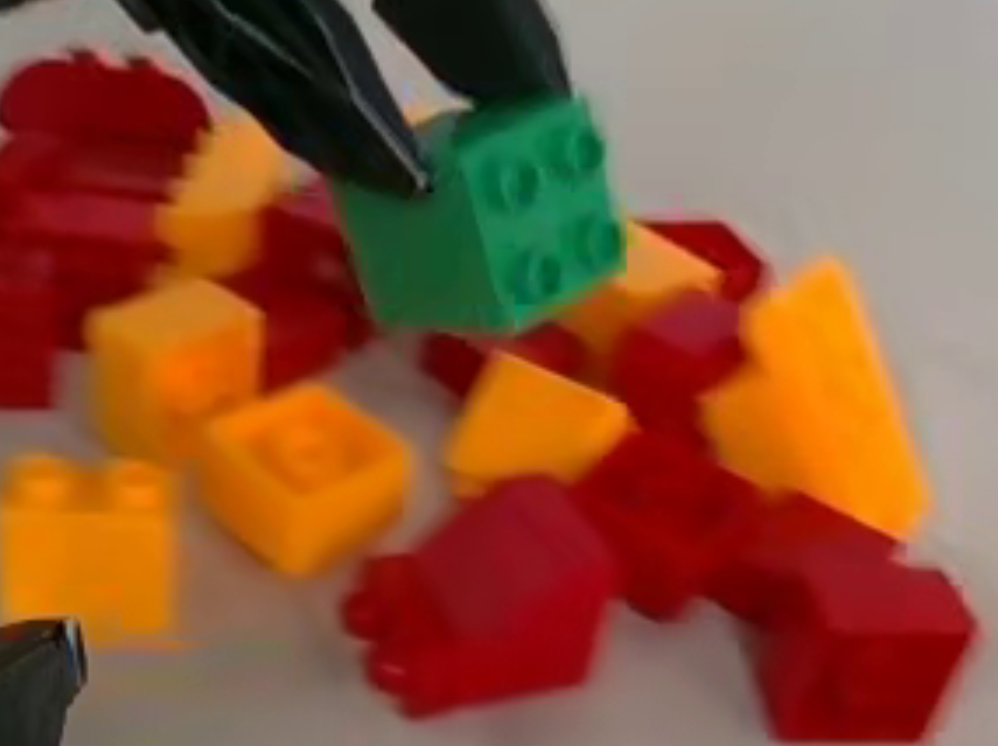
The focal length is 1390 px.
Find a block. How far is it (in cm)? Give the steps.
Pixel: (495, 211)
Edges: (356, 263), (610, 183)
Size in the image = √((610 - 356)² + (263 - 183)²) = 266 px
Actual size ≈ 5.0 cm
Depth = focal length × actual size / size in the image = 1390 × 5.0 / 266 = 26.1 cm
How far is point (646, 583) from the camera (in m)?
0.272
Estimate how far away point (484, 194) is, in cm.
23.6
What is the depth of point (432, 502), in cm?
29.4
